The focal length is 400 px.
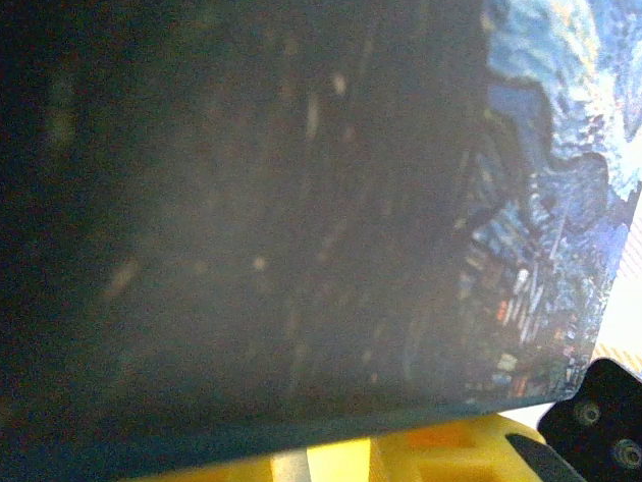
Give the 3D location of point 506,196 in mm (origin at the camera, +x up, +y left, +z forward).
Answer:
(7, -30, 64)

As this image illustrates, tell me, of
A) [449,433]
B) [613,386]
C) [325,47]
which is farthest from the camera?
[613,386]

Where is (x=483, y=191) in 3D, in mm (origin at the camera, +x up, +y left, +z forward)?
(8, -25, 61)

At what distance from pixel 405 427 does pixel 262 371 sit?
0.096ft

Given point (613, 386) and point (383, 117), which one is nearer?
point (383, 117)

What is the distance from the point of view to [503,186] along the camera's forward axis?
63 millimetres

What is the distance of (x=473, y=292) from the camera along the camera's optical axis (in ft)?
0.21

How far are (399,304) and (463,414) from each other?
0.03 metres

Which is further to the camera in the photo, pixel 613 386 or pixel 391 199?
pixel 613 386

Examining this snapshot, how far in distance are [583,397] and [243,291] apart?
15.2 cm

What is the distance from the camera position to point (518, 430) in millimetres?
64

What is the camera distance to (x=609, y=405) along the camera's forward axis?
0.14 metres

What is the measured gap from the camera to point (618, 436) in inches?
5.23

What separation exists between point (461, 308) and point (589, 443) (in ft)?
0.39

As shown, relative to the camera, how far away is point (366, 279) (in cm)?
5.2

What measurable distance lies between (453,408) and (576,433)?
0.353 ft

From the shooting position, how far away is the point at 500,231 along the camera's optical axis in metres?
0.06

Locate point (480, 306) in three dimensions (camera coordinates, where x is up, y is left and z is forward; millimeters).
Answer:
(-11, -26, 66)

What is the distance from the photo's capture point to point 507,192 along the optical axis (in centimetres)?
6.4

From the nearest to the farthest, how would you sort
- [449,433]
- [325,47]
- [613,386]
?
[325,47] → [449,433] → [613,386]

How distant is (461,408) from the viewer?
6.9cm

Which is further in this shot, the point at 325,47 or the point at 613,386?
the point at 613,386

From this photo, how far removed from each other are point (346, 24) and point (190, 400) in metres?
0.04
